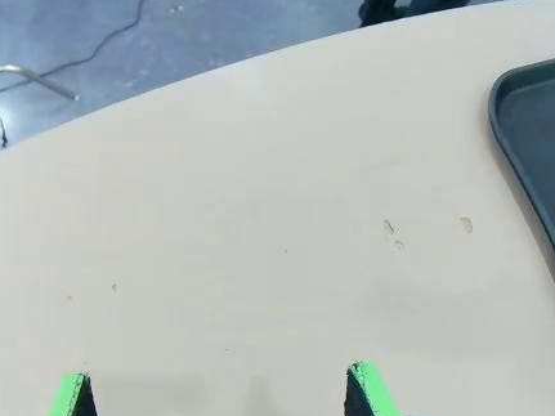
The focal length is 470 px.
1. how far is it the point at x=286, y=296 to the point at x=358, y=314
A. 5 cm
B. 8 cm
A.
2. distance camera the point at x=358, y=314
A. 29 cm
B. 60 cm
A.
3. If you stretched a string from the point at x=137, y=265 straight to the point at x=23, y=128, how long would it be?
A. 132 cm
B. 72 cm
A.
